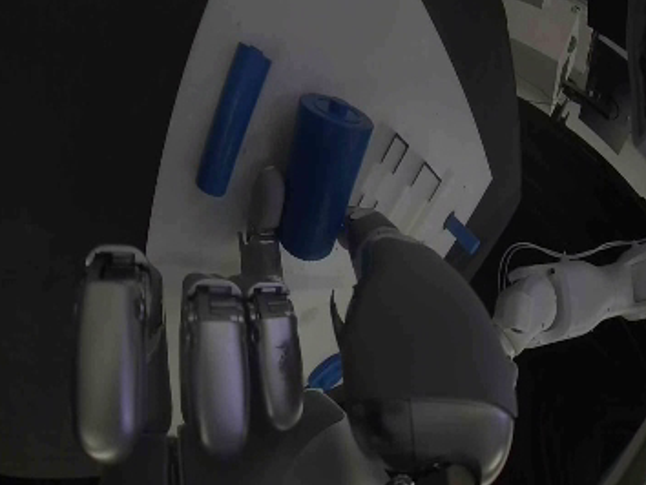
Could you tell me whether the blue cylinder at pixel (331, 137) would fit into a gap 2 inches wide? Write 1 for yes and 0 for no.
1

Guess how far the blue cylinder at pixel (331, 137) is from the lens. Give it in inches. Reply in plain English.
The blue cylinder at pixel (331, 137) sits about 3.6 inches away.

